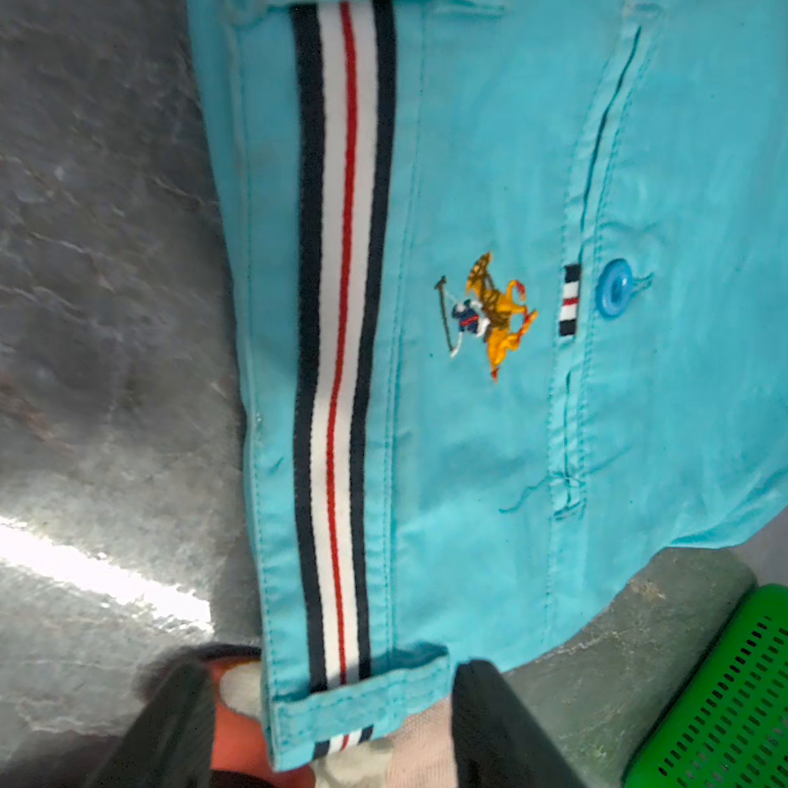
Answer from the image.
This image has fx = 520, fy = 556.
- Measure the sideways offset of the green basket at (750, 774) from the jaws.
(1) left by 27 cm
(2) right by 27 cm
- 2
- Estimate how much forward motion is left before the fingertips come level with the green basket at (750, 774).
(1) 13 cm
(2) 7 cm
- 1
- Vertically, in the gripper's view, how far is the green basket at (750, 774) from the jaws' center line?
(1) down by 26 cm
(2) up by 26 cm
- 1
